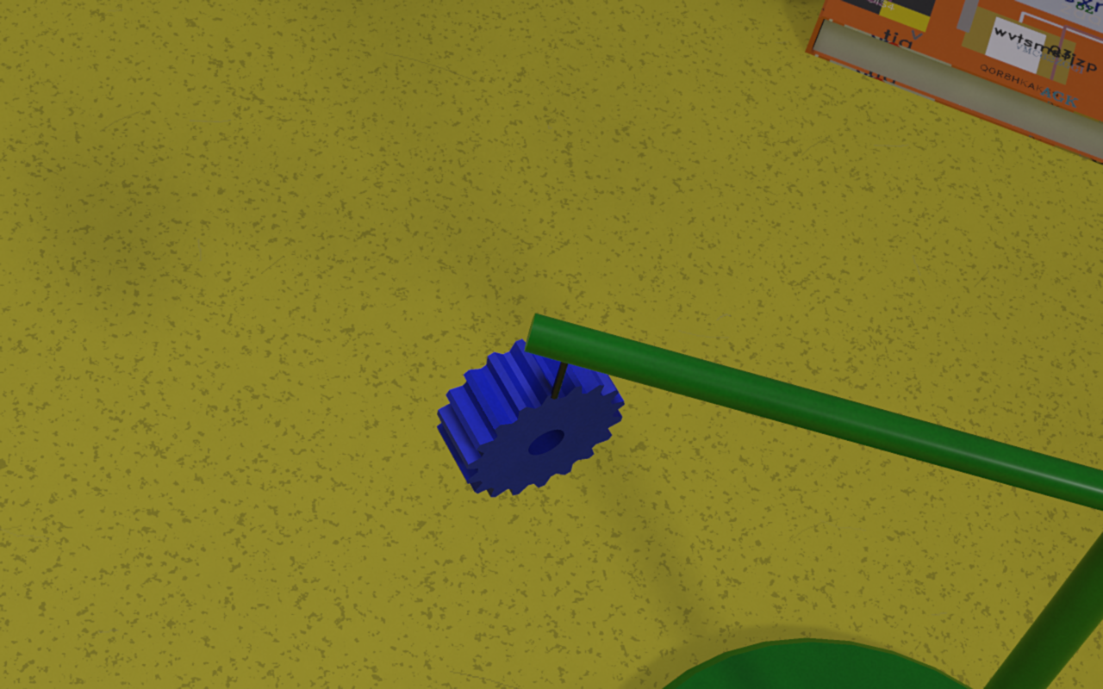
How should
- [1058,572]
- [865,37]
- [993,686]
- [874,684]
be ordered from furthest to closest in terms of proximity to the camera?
[865,37], [1058,572], [874,684], [993,686]

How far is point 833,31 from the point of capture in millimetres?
730

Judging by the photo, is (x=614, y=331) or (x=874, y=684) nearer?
(x=874, y=684)

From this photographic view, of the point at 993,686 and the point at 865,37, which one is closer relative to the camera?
the point at 993,686

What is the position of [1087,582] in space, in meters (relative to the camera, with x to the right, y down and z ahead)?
(0.108, 0.048, 0.393)

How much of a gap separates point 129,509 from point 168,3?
0.696ft

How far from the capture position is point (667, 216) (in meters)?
0.67

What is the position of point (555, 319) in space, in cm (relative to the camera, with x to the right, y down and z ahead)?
(0.1, -0.5, 36.6)

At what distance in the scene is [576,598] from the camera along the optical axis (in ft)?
1.88

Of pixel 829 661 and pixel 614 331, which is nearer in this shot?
pixel 829 661

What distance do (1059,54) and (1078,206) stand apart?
0.06m

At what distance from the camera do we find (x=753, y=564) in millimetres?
593

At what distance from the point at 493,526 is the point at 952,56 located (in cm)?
27.0

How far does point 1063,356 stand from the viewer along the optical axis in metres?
0.67

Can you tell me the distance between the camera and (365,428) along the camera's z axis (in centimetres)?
59.7

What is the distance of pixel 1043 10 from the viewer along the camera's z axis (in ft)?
2.46

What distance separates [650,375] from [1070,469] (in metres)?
0.08

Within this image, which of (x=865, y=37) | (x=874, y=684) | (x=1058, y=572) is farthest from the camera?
(x=865, y=37)

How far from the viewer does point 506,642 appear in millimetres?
561

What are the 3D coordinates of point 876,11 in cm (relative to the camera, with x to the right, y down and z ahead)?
(12.2, -12.5, 73.1)

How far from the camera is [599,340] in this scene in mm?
365

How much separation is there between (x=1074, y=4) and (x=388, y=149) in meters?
0.28

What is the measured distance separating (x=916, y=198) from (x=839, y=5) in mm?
82
